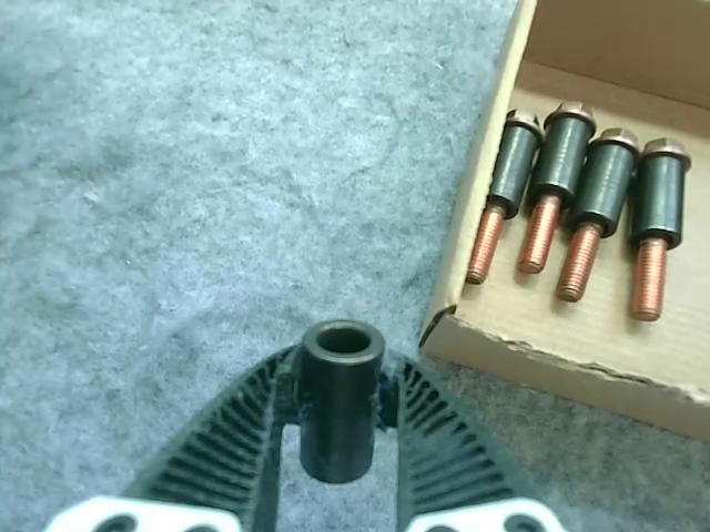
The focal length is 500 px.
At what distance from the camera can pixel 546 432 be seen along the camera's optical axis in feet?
0.564

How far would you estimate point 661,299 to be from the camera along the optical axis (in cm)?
18.0

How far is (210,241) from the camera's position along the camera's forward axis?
19.2 cm

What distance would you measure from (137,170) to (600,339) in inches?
7.52

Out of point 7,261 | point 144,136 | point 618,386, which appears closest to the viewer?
point 618,386

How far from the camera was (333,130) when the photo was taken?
215 mm

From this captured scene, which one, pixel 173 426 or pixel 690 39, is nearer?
pixel 173 426

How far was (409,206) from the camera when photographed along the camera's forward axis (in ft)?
0.665

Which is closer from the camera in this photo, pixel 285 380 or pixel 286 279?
pixel 285 380

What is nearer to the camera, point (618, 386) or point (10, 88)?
point (618, 386)

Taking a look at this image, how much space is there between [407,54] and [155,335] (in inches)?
6.50

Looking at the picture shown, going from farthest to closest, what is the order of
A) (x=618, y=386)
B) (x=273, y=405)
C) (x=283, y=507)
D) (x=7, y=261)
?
1. (x=7, y=261)
2. (x=283, y=507)
3. (x=618, y=386)
4. (x=273, y=405)

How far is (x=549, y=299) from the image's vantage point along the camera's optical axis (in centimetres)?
18.9

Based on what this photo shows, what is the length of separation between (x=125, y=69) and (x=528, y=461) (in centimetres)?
22.8

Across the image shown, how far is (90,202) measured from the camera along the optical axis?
19.5 cm

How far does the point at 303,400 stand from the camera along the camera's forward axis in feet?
0.378

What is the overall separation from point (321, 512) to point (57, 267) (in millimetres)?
129

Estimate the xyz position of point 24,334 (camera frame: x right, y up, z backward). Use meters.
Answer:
(-0.120, -0.024, -0.175)

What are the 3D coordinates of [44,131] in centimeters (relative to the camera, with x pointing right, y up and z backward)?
(-13.3, 5.6, -20.7)

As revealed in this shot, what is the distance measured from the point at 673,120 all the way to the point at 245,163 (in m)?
0.190

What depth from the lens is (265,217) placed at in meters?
0.197

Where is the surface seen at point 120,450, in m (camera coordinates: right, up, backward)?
(-0.080, -0.059, -0.162)

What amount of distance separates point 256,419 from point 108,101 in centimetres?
17.7
